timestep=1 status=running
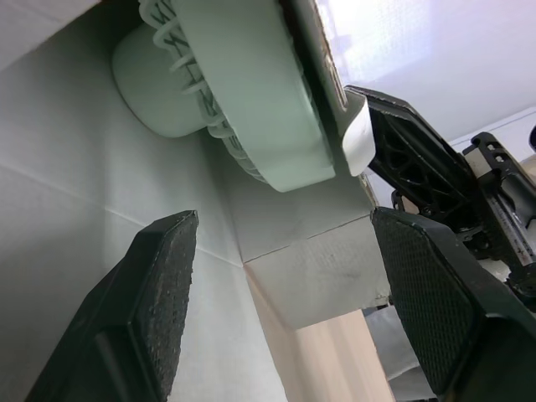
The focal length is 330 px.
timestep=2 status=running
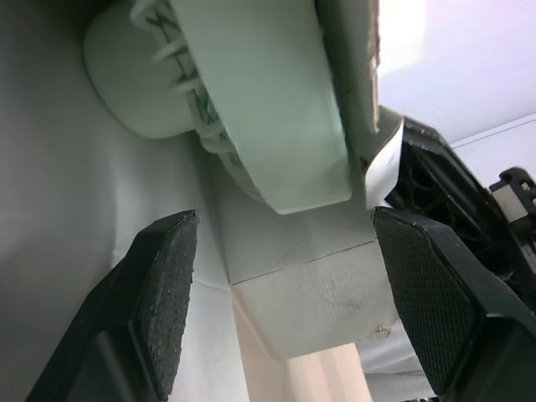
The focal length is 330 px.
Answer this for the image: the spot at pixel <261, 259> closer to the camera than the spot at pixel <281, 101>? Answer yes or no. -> No.
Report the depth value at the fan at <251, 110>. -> The fan at <251, 110> lies at roughly 6.8 cm from the camera.
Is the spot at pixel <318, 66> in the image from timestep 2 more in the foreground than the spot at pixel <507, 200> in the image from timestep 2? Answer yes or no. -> Yes.
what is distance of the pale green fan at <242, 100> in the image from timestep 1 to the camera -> The z-distance from the camera to the pale green fan at <242, 100> in the image from timestep 1 is 8.9 cm.
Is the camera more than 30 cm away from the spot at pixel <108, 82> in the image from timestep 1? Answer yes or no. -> No.
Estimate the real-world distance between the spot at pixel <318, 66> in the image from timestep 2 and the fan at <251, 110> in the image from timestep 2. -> The spot at pixel <318, 66> in the image from timestep 2 and the fan at <251, 110> in the image from timestep 2 are 1.6 cm apart.
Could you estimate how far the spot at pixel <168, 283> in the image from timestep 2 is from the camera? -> The spot at pixel <168, 283> in the image from timestep 2 has a depth from the camera of 7.2 cm.
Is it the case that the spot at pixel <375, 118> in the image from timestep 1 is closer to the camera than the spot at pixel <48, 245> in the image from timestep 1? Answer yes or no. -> No.
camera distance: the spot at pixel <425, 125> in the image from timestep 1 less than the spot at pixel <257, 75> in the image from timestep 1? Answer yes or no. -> No.
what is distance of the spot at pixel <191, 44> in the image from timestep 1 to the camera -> The spot at pixel <191, 44> in the image from timestep 1 has a depth from the camera of 7.9 cm.
